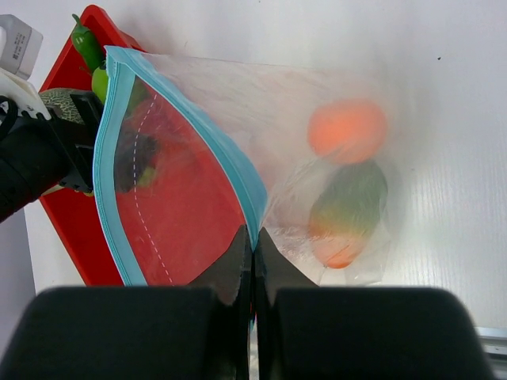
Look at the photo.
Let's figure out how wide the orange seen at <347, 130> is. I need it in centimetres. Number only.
8.6

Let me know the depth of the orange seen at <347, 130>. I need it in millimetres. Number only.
348

